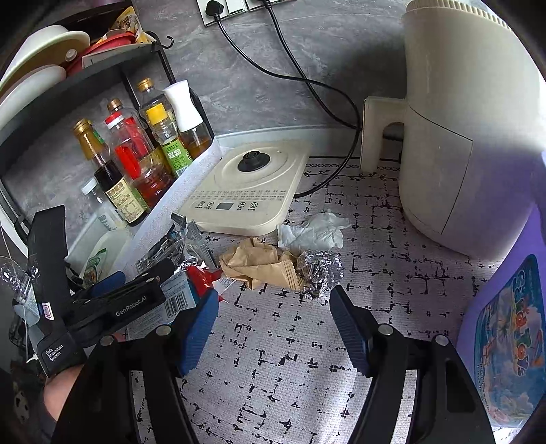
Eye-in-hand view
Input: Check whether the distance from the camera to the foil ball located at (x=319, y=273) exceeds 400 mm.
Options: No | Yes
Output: No
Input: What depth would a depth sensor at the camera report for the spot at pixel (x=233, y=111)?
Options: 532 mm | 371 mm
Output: 371 mm
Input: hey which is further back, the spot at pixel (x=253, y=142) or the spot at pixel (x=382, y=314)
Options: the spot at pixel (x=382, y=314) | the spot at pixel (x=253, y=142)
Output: the spot at pixel (x=253, y=142)
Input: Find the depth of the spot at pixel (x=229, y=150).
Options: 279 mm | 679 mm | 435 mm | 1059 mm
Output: 435 mm
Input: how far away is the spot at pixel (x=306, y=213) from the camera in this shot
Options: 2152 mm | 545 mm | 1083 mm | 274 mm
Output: 274 mm
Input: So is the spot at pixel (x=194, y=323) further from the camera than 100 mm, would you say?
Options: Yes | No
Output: No
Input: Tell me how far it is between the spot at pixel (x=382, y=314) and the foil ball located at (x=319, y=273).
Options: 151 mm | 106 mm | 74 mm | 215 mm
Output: 74 mm
